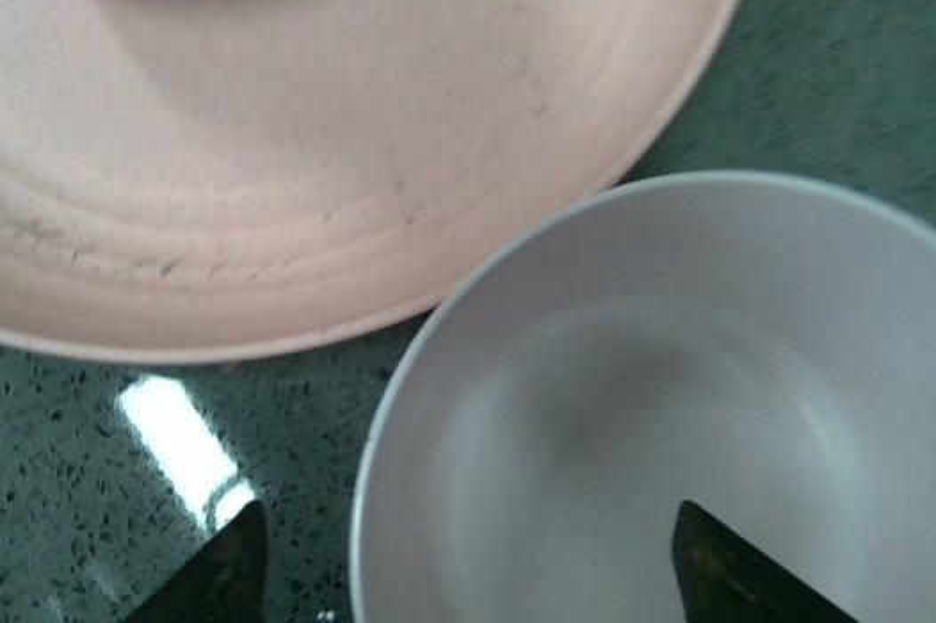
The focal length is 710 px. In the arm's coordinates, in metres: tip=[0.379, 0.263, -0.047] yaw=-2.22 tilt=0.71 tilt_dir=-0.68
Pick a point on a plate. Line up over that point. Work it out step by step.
Plate: at (253, 157)
Spot straight below the gripper: (431, 512)
Error right in the image ≈ -0.040 m
Error up in the image ≈ 0.076 m
Image right, in the arm's axes = (cos(yaw), sin(yaw)) = (cos(-2.22), sin(-2.22)) = (-0.605, -0.797)
Image up, in the arm's axes = (-sin(yaw), cos(yaw)) = (0.797, -0.605)
Move = error right · image right + error up · image up = -0.040 · (-0.605, -0.797) + 0.076 · (0.797, -0.605) = (0.085, -0.014) m
Target = tip + move = (0.379, 0.263) + (0.085, -0.014) = (0.464, 0.249) m
Length of the move = √(0.085² + (-0.014)²) = 0.086 m
Lined up before the move (within 0.02 m)? 0.086 ≥ 0.02, so no
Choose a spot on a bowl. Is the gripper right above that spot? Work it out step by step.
Bowl: at (737, 342)
Spot straight below the gripper: (431, 512)
Error right in the image ≈ 0.067 m
Error up in the image ≈ 0.037 m
Image right, in the arm's axes = (cos(yaw), sin(yaw)) = (cos(-2.22), sin(-2.22)) = (-0.605, -0.797)
Image up, in the arm's axes = (-sin(yaw), cos(yaw)) = (0.797, -0.605)
Move = error right · image right + error up · image up = 0.067 · (-0.605, -0.797) + 0.037 · (0.797, -0.605) = (-0.011, -0.076) m
Target = tip + move = (0.379, 0.263) + (-0.011, -0.076) = (0.368, 0.187) m
Length of the move = √((-0.011)² + (-0.076)²) = 0.077 m
Lined up (within 0.02 m)? 0.077 ≥ 0.02, so no
